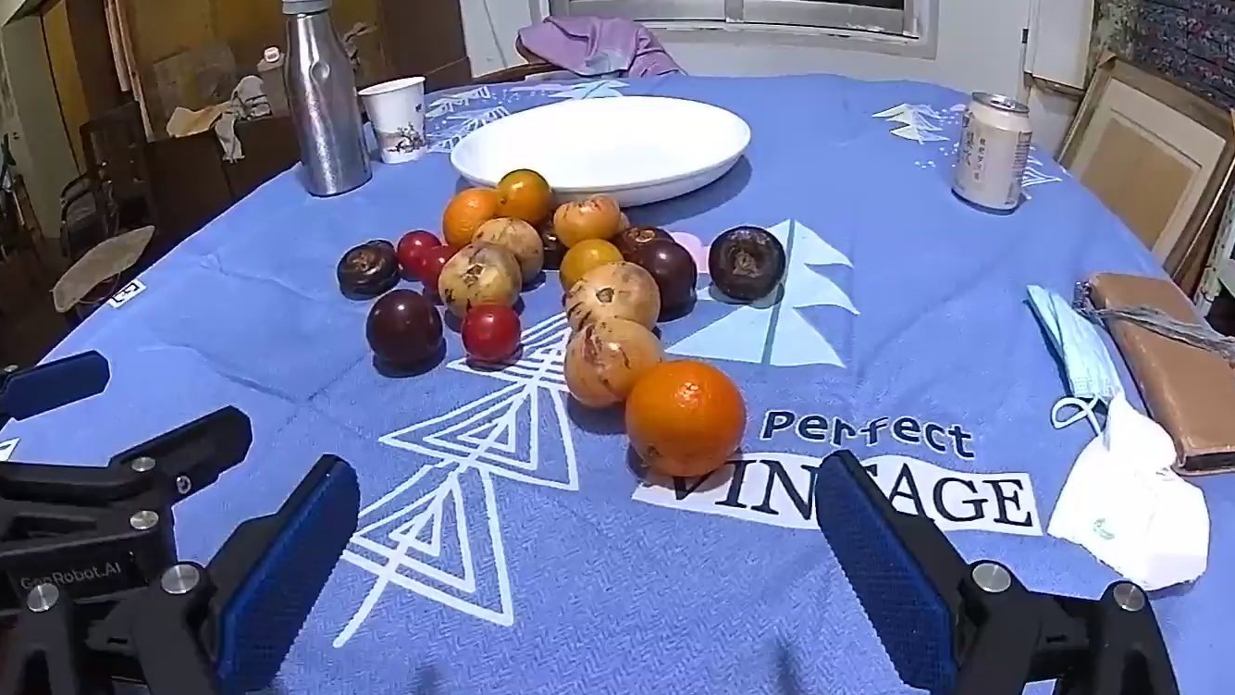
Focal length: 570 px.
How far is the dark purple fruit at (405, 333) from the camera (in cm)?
28.9
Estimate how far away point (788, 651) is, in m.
0.14
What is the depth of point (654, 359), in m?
0.23
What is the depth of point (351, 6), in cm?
125.3
